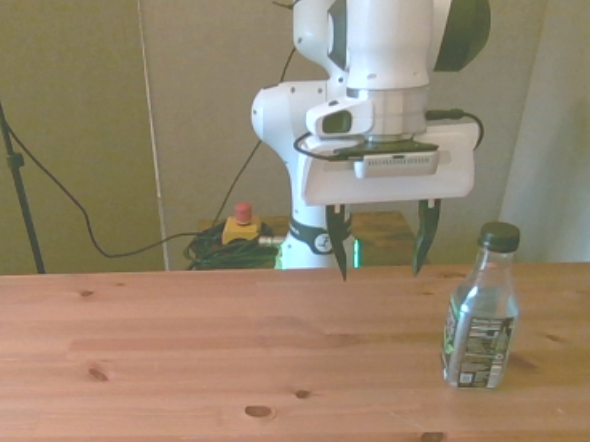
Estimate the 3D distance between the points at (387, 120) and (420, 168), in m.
0.077
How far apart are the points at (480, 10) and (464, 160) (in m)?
0.162
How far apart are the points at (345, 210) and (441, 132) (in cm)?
13.1
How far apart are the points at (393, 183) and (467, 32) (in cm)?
17.8
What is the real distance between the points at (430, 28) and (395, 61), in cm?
4.7
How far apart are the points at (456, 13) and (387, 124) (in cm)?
15.5
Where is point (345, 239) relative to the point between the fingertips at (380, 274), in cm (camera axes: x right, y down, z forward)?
-4.9, -4.0, -3.0
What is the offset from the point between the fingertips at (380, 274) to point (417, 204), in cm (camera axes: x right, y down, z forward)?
3.4, -8.0, -3.9
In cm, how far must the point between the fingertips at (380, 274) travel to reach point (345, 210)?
9.9
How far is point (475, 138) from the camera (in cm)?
69.6
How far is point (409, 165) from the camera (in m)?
0.698
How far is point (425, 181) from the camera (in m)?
0.704
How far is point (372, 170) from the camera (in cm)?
70.1
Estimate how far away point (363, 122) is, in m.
0.660
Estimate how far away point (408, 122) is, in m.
0.655
